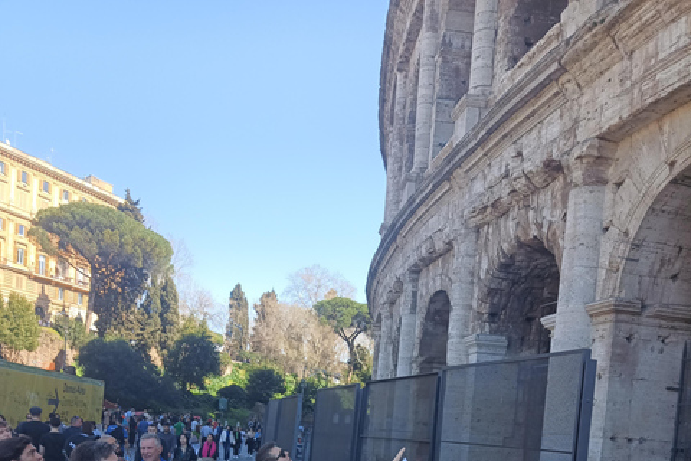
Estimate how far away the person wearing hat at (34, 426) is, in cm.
746.9
